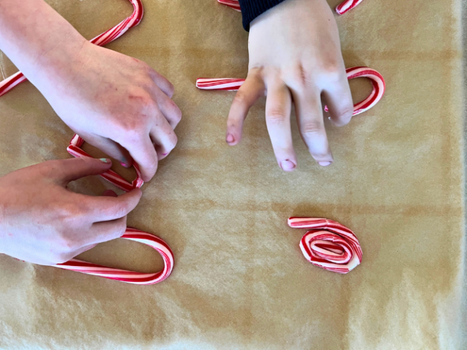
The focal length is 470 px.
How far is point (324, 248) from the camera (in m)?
0.373
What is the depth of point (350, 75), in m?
0.382
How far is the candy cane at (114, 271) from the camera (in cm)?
37.8
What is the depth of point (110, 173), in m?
0.386
